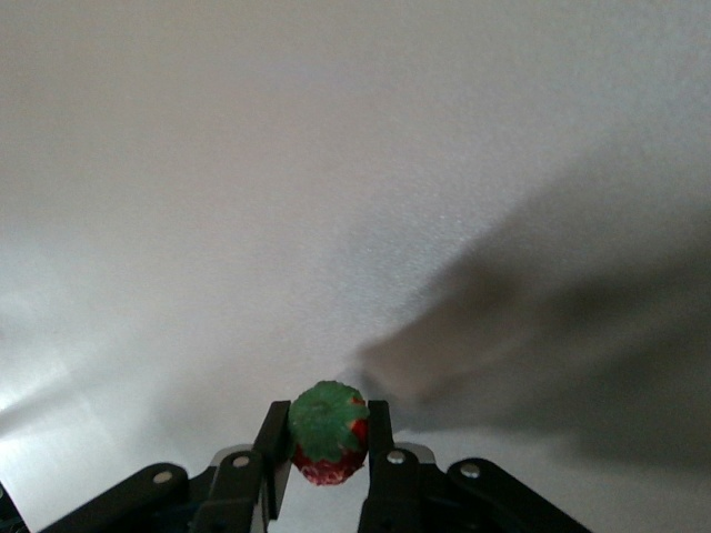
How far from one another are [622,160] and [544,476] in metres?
0.098

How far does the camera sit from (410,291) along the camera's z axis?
14.1cm

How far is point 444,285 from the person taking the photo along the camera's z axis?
0.134 metres

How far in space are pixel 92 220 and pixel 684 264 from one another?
285 millimetres

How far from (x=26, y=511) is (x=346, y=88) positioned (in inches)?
36.99

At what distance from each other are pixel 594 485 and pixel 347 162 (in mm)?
124

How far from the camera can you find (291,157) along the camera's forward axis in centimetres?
15.2

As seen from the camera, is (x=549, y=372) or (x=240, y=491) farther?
(x=549, y=372)

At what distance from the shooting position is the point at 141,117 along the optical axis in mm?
196

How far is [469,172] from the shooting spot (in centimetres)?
11.8

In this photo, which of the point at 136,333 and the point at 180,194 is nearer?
the point at 180,194

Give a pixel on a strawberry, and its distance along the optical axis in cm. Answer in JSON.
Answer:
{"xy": [326, 429], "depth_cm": 13.0}

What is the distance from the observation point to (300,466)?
133mm

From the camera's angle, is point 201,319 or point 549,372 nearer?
point 549,372

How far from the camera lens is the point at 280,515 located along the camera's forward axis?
237 millimetres

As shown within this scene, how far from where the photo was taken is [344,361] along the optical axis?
0.557 feet

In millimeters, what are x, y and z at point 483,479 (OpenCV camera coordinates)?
(31, 52, 105)

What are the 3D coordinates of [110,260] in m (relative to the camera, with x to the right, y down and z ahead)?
(-0.151, -0.005, 0.260)
